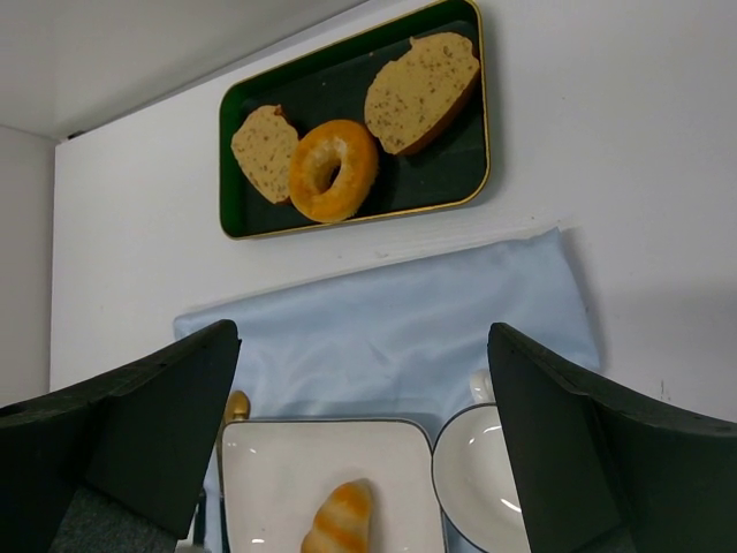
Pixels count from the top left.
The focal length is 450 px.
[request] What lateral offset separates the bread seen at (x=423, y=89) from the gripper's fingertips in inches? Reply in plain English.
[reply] Measured left/right from the fingertips, the bread seen at (x=423, y=89) sits 1.6 inches right.
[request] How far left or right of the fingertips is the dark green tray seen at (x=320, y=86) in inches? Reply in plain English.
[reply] The sideways correction needed to align the end effector with the dark green tray is 2.3 inches left.
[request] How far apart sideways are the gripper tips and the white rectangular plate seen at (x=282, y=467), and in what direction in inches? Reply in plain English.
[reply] The sideways correction needed to align the end effector with the white rectangular plate is 3.6 inches left.
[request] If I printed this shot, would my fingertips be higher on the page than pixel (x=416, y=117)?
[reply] No.
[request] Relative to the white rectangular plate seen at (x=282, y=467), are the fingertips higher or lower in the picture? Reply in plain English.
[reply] The fingertips are higher in the picture.
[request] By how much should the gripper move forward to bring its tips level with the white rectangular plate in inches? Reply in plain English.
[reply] Moving straight along its axis, the tool tip reaches the level of the white rectangular plate after 2.4 inches.
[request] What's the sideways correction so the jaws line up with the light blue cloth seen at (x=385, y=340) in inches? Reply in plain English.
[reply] The side offset from the fingertips to the light blue cloth works out to 0.4 inches right.
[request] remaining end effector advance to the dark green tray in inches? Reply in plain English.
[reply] The fingertips would come level with the dark green tray after a forward move of 14.6 inches.
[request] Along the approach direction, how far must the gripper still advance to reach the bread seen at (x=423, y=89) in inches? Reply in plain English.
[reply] The fingertips would come level with the bread seen at (x=423, y=89) after a forward move of 11.3 inches.
